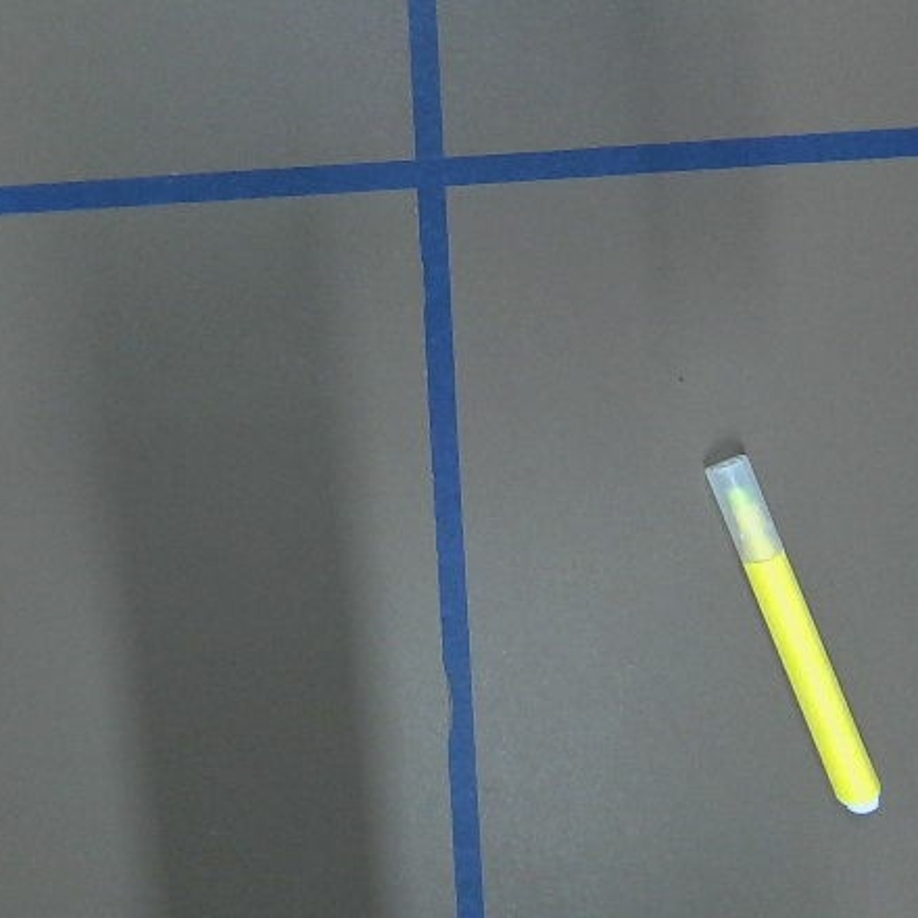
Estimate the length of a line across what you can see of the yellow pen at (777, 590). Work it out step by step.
Actual size ≈ 13.9 cm
Edge pixels: (725, 462), (867, 812)
Size in the image = √((867 - 725)² + (812 - 462)²) = 378 px
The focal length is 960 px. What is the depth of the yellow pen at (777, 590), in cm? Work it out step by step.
Distance = focal length × actual size / size in the image = 960 × 13.9 / 378 = 35.3 cm
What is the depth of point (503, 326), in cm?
35.0
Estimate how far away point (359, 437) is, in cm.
35.3
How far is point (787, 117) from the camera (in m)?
0.342
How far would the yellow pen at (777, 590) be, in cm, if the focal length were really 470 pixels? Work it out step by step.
Distance = focal length × actual size / size in the image = 470 × 13.9 / 378 = 17.3 cm
